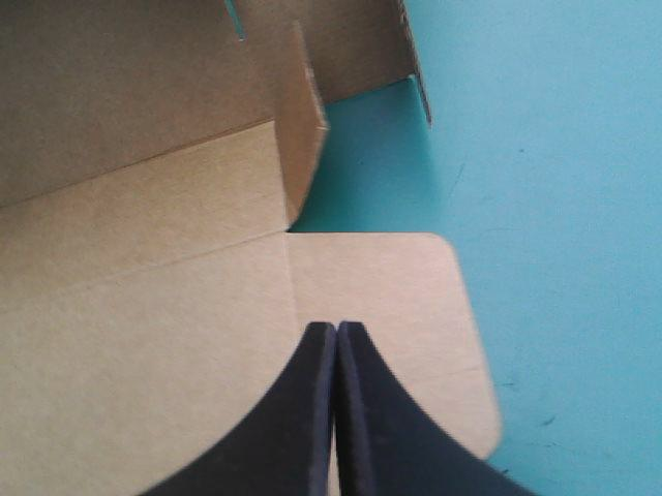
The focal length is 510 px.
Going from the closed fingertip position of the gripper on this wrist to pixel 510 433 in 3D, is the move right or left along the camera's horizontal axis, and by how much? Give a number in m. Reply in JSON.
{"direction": "right", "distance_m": 0.087}

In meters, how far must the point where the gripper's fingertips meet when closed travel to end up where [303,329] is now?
0.180

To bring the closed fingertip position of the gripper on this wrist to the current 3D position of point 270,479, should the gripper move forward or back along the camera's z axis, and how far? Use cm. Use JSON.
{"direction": "back", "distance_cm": 6.1}

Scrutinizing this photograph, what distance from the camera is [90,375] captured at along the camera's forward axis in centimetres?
31.8

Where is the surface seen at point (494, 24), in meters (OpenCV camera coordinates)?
(0.117, -0.141, 0.364)

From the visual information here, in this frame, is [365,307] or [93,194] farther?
[93,194]

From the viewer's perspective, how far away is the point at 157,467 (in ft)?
0.932

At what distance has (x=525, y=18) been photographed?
0.360 metres

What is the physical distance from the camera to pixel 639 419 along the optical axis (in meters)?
0.242

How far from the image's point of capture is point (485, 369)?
26.8 cm

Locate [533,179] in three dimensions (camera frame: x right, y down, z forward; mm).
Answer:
(121, -27, 307)

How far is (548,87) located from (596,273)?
127 mm

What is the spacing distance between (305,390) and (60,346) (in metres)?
0.303

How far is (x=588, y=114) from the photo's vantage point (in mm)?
317

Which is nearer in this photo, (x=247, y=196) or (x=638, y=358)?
(x=638, y=358)

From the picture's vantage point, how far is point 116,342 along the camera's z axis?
324 millimetres

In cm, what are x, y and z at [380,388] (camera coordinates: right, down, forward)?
(0.9, 2.8, 8.9)

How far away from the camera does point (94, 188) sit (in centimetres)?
38.1

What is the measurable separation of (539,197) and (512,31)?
0.131 m

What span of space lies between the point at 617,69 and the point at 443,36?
11.6 centimetres

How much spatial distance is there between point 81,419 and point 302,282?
6.08 inches

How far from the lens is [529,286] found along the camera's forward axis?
281 mm

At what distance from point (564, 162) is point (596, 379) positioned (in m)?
0.125

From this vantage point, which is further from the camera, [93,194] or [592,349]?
[93,194]

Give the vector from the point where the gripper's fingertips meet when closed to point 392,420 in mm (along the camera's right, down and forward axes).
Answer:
(8, -2, -44)
